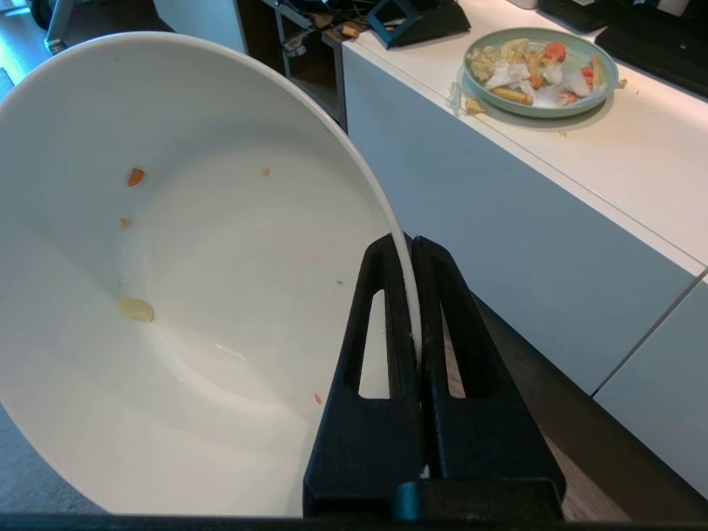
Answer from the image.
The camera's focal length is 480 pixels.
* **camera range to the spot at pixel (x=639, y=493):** 684 mm
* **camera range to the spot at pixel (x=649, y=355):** 532 mm
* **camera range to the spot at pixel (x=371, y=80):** 707 mm
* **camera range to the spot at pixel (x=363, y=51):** 698 mm
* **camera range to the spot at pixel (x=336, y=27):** 738 mm
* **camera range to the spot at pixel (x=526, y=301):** 673 mm
